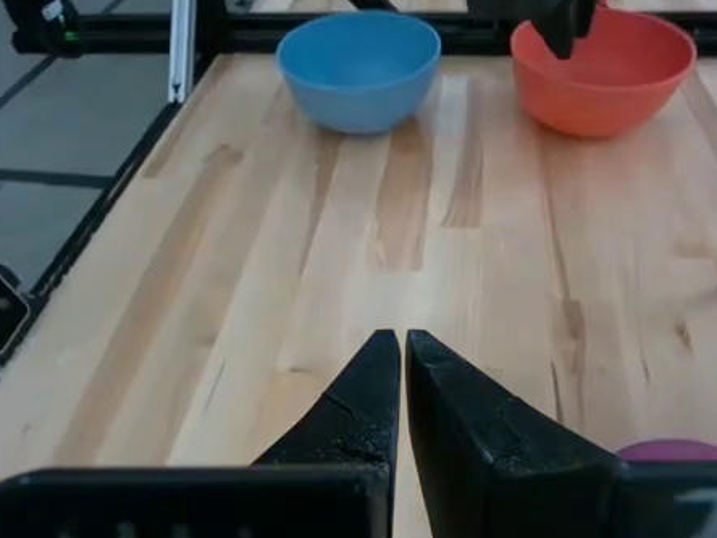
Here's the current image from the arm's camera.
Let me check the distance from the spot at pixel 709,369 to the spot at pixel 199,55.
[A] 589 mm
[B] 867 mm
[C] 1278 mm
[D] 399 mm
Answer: [A] 589 mm
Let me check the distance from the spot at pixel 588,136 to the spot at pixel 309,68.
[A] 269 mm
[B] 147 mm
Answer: [A] 269 mm
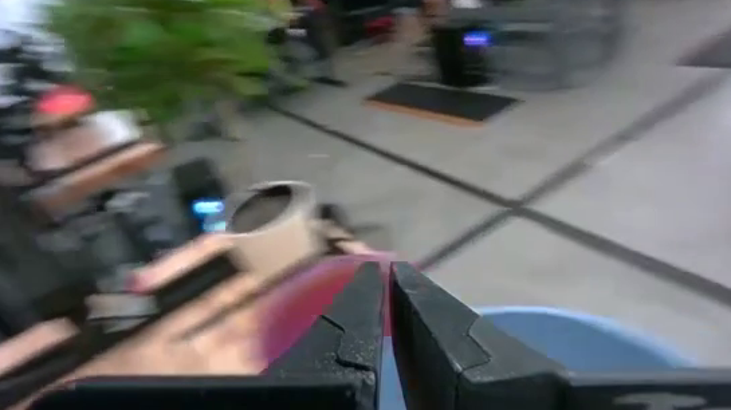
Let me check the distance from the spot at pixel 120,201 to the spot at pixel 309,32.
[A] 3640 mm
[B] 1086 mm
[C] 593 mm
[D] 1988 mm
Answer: [A] 3640 mm
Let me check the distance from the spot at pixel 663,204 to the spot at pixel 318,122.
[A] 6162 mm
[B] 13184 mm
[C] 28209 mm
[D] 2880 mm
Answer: [D] 2880 mm
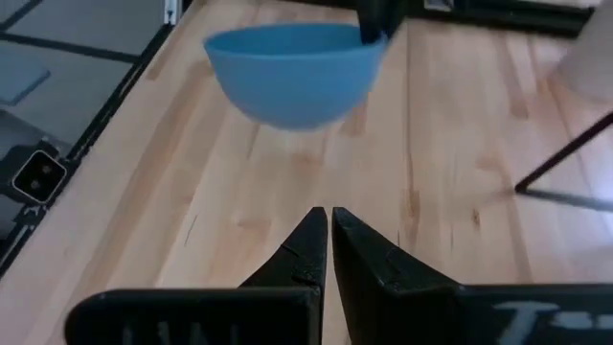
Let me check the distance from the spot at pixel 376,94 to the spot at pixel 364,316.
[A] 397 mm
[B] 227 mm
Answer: [A] 397 mm
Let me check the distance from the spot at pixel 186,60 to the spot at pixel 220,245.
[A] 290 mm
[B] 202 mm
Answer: [A] 290 mm
